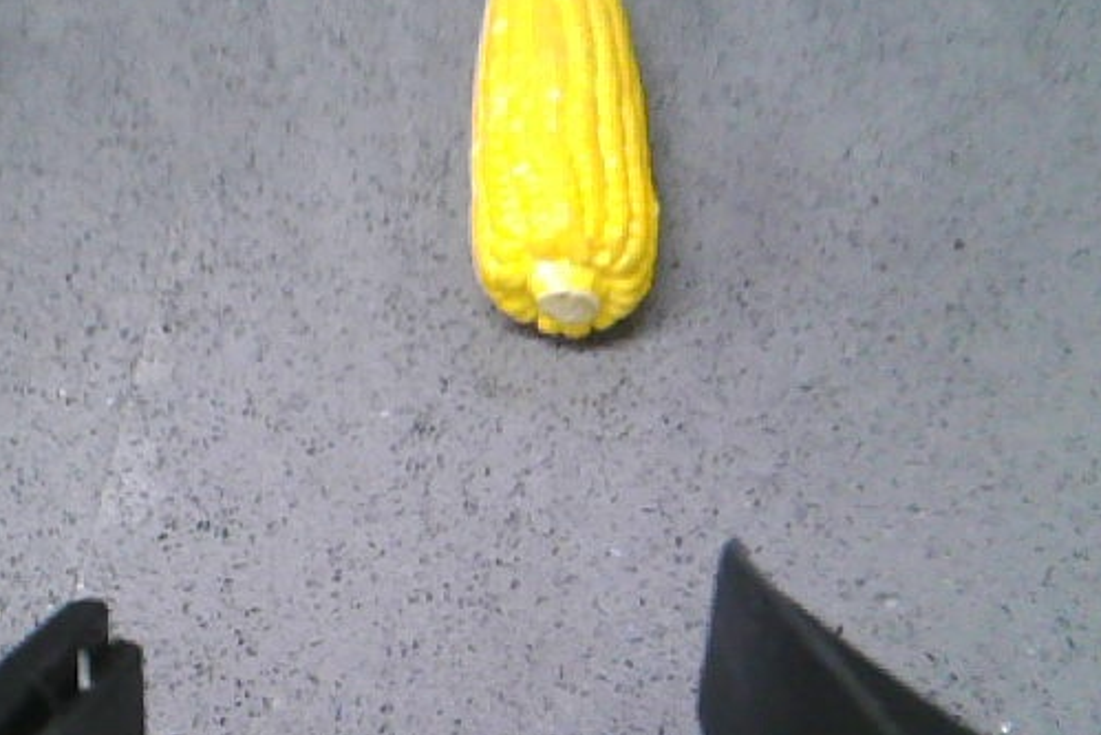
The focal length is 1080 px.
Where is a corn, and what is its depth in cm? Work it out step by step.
Position in the image: (561, 155)
Opposite edges: (474, 120), (646, 116)
Apparent size = sqrt((646 - 474)^2 + (120 - 116)^2) = 172 px
Actual size: about 4.8 cm
Depth = focal length * actual size / apparent size = 1080 * 4.8 / 172 = 30.1 cm
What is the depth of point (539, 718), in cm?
25.3
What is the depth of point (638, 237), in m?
0.283
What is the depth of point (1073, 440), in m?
0.287
